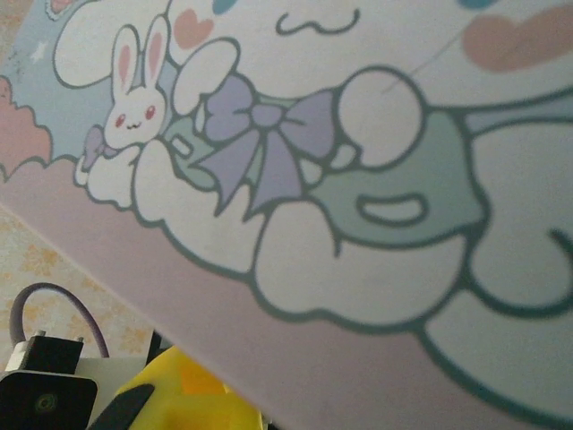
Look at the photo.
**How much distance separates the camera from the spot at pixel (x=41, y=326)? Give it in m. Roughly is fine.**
0.58 meters from the camera.

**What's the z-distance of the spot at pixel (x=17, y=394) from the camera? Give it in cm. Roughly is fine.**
Looks like 15 centimeters.

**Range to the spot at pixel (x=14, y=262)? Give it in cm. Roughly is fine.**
It's roughly 55 centimeters from the lens.

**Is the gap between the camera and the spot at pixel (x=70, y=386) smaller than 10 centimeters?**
no

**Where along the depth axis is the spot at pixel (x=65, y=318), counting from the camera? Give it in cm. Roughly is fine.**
60 centimeters, roughly.

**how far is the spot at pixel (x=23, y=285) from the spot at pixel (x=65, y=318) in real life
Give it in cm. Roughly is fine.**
Looks like 9 centimeters.

